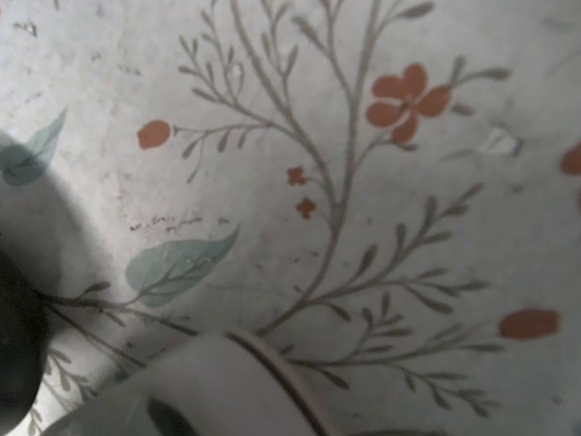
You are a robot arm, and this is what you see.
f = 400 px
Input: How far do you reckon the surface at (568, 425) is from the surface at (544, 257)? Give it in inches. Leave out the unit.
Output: 1.3
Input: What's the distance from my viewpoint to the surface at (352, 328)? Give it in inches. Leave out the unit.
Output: 3.7
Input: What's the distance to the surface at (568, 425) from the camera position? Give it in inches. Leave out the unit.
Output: 3.8
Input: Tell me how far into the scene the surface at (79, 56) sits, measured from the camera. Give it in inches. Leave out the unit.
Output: 3.2
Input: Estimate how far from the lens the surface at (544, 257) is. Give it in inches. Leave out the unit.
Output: 3.4
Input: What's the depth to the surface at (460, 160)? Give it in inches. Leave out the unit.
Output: 3.3
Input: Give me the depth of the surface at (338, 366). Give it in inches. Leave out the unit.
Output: 3.8
